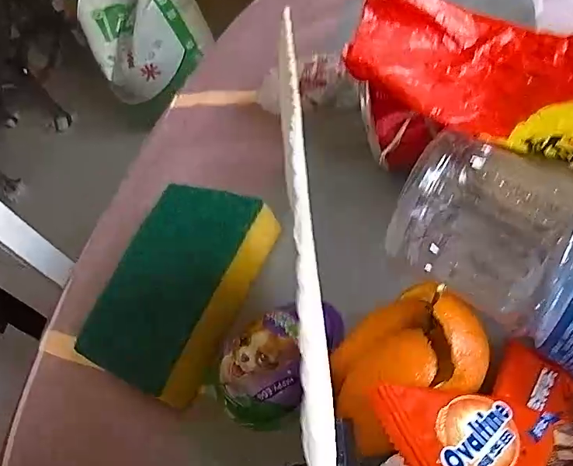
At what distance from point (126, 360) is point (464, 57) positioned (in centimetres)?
22.1

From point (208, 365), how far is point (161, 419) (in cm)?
3.9

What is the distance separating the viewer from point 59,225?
1.210 meters

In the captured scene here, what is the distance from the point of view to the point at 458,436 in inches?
5.26

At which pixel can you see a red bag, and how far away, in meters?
[555,79], 0.189 meters

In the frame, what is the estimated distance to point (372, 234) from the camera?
0.806ft

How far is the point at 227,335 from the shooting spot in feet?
0.787

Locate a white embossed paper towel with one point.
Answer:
(310,297)

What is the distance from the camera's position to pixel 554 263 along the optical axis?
0.139 meters

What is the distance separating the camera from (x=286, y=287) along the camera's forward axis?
9.67 inches

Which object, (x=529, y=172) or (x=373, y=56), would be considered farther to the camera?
(x=373, y=56)

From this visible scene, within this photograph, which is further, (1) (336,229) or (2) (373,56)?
(1) (336,229)

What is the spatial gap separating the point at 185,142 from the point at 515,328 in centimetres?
26.4

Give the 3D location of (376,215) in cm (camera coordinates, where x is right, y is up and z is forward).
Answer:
(4.8, 1.0, 25.1)

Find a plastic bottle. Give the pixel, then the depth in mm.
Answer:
(571, 273), 136 mm

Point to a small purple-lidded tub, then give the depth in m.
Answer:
[260,366], 0.200 m

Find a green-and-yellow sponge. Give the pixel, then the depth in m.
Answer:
(175, 289), 0.234 m

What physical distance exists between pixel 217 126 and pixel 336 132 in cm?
9.3

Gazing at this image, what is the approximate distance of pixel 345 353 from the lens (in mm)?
188

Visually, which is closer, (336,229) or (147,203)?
(336,229)

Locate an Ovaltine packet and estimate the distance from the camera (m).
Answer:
[501,444], 0.132 m

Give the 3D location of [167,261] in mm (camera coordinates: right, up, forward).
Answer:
(-63, -14, 246)

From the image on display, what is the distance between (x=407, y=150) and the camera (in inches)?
9.01
